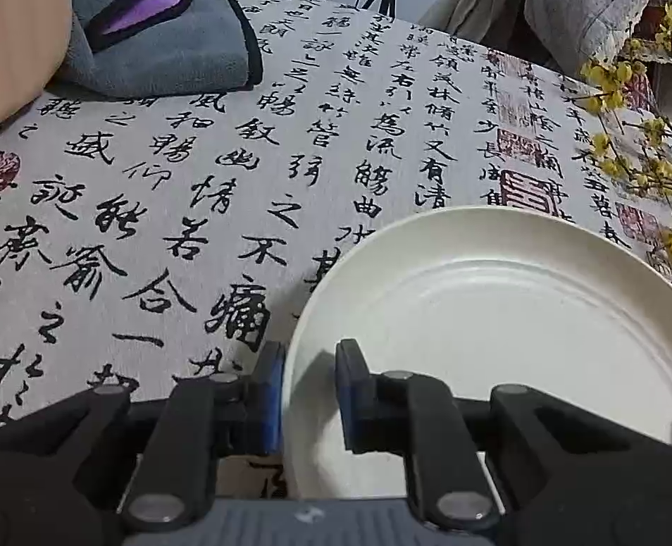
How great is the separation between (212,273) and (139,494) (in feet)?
0.484

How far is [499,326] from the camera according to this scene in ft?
0.676

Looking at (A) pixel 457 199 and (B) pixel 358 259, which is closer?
(B) pixel 358 259

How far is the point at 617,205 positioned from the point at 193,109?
270 mm

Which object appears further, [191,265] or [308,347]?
[191,265]

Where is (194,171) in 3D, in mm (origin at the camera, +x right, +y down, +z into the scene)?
(-68, -48, 245)

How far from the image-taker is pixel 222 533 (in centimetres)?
5.7

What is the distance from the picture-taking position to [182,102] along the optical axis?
281 mm

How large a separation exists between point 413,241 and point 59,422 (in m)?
0.155

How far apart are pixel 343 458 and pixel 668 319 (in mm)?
165

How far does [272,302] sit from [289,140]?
0.361 ft

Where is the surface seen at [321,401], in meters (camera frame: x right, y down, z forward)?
(-0.004, 0.039, 0.157)

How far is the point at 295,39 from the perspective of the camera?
36.8cm

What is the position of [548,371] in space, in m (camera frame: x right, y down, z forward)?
(0.084, 0.040, 0.196)

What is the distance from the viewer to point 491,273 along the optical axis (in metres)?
0.223

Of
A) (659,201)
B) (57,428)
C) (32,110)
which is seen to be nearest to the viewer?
(57,428)

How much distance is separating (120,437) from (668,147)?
1.530 feet

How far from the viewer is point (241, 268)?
211 mm

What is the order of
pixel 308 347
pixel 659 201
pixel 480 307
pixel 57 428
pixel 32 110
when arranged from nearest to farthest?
pixel 57 428, pixel 308 347, pixel 480 307, pixel 32 110, pixel 659 201

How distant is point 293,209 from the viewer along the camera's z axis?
0.240 meters

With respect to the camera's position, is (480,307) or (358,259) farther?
(480,307)

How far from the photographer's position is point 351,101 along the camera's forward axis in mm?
319

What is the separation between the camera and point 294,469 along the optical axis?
128 mm
